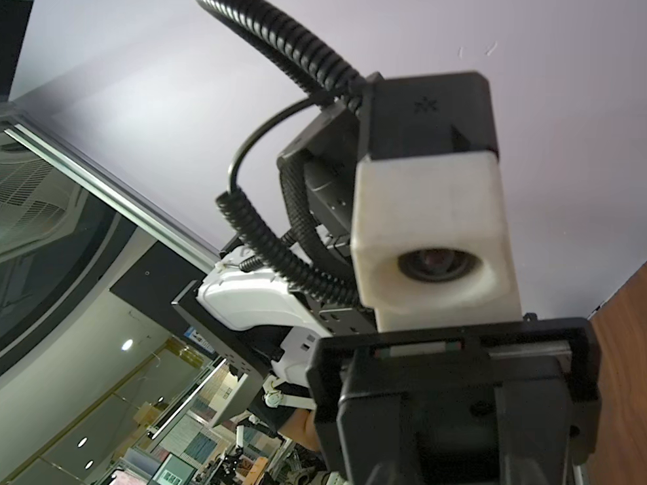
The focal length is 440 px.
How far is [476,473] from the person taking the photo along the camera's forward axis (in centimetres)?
13.3

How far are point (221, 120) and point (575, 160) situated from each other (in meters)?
0.569

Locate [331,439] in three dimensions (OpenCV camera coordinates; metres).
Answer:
(0.004, 0.064, 0.156)

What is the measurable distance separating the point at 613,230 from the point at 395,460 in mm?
654

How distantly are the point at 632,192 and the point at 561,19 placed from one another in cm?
26.2

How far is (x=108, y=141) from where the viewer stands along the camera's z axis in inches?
34.42

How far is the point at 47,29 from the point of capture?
2.672ft

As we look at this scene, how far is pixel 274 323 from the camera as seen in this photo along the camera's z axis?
0.468m

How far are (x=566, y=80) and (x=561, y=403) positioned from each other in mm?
567

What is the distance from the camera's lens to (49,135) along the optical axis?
913 millimetres

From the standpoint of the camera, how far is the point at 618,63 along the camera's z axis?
509mm

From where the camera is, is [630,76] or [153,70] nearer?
[630,76]

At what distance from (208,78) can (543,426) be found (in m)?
0.729

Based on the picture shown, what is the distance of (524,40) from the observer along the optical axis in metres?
0.551

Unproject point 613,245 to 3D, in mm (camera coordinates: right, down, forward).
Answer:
(469, 5, 615)

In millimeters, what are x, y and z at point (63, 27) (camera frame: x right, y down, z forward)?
(-386, -312, 801)

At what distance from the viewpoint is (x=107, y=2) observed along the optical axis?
75.3 cm

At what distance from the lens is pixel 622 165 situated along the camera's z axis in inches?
21.96

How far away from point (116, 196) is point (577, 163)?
80.0 cm
